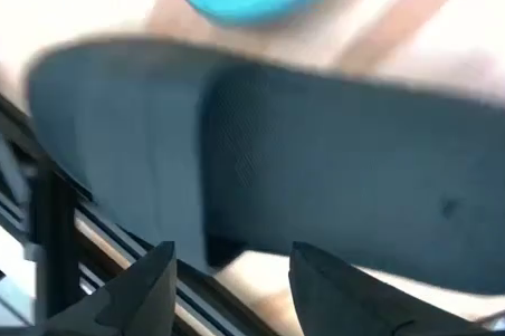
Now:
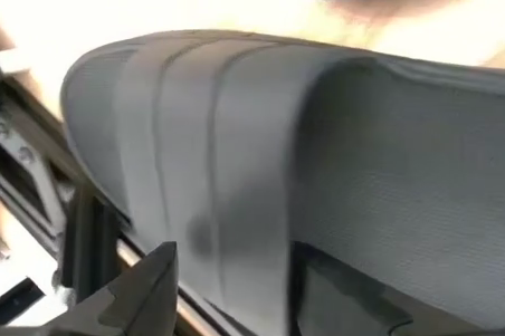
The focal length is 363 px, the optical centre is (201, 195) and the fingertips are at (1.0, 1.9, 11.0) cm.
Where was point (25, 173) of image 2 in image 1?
out of view
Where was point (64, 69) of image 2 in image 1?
[21, 61]
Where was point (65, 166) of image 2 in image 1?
[25, 145]
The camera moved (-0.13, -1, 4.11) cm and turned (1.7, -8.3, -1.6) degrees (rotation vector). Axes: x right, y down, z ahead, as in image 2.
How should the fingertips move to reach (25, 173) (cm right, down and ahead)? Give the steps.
Same point in image 1: out of view, so can't triangulate
Depth by eye: about 22.6 cm
Right of the camera = (x - centre x) * depth / focal length = (25 - 201) * 22.6 / 363 = -11.0 cm
Down from the camera = (y - centre y) * depth / focal length = (173 - 195) * 22.6 / 363 = -1.4 cm
Offset = (right, down, depth) - fingertips = (-11.0, -1.4, 22.6) - (1.0, 1.9, 11.0) = (-12.0, -3.3, 11.6) cm
Would closing now pinch that exact spot? no
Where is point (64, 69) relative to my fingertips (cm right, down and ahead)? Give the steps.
Same point in image 1: (21, 61)
Lens distortion: small
Corrected for the turn = (21, 61) rotated by (-1.7, 8.3, 1.6) degrees = (87, 76)
Disparity in x = 87 - 64 = 23 px
Pixels from centre = 87 - 201 = -114 px
Depth = (focal length * move right - pixels from centre * move ahead) / disparity = (363 * (-0.13) - (-114) * 4.11) / 23 = (-47.19 - (-468.54)) / 23 = 421.35 / 23 = 18.3 cm
Right of the camera = (x - centre x) * depth / focal length = (64 - 201) * 18.3 / 363 = -6.9 cm
Down from the camera = (y - centre y) * depth / focal length = (69 - 195) * 18.3 / 363 = -6.4 cm
Offset = (right, down, depth) - fingertips = (-6.9, -6.4, 18.3) - (1.0, 1.9, 11.0) = (-7.9, -8.3, 7.3) cm
Would closing now pinch that exact spot? no
